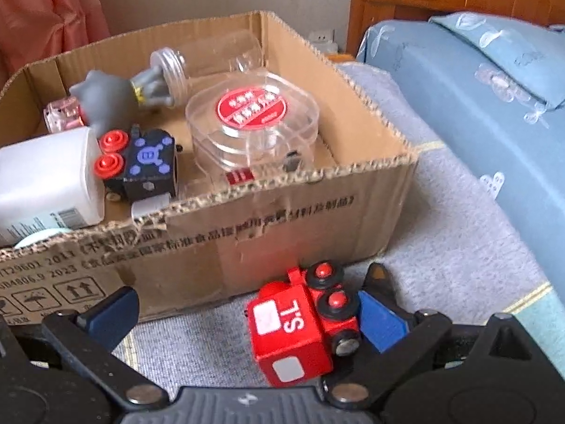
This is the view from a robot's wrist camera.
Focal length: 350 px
<question>Between the cardboard box at (203,236) and the red toy train car at (293,330), what's the distance? Measure in m. Just the number.</question>
<answer>0.054</answer>
<question>Which one is farther, camera-wise: the cardboard box or the folded blue quilt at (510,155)?</question>
<answer>folded blue quilt</answer>
<question>Measured side to side, is the red toy train car at (293,330) larger than 0.1 m?</question>
<answer>no</answer>
<question>What distance is the black toy car at (145,166) from the camera at? Measure in m. Just the number.</question>
<answer>0.196</answer>
<question>Estimate the camera's range to the red toy train car at (293,330). Measure in m. Just the number.</question>
<answer>0.139</answer>
<question>In this picture, how far from the camera is the white bottle? Measure in m. Just the number.</question>
<answer>0.174</answer>
